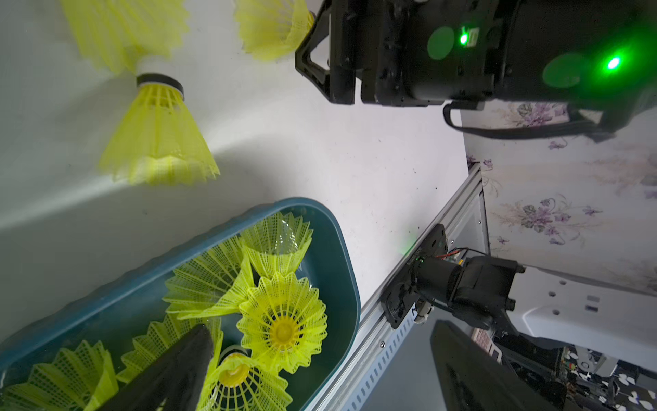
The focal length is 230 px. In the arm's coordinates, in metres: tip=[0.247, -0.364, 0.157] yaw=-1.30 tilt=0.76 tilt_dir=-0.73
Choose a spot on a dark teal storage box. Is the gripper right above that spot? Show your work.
Dark teal storage box: at (113, 314)
Where the gripper would land: (243, 266)
Offset right in the picture ≈ -0.076 m
Offset up in the picture ≈ -0.029 m
Picture right, in the arm's axes = (cos(yaw), sin(yaw)) = (cos(-1.30), sin(-1.30)) = (0.267, -0.964)
Picture up, in the arm's axes = (-sin(yaw), cos(yaw)) = (0.964, 0.267)
Move = offset right × picture right + offset up × picture up = -0.076 × (0.267, -0.964) + (-0.029) × (0.964, 0.267) = (-0.048, 0.066) m
New position = tip + move = (0.247, -0.364) + (-0.048, 0.066) = (0.199, -0.298) m
Distance to move = √((-0.048)² + 0.066²) = 0.082 m
Lined up (within 0.02 m)? 0.082 ≥ 0.02, so no
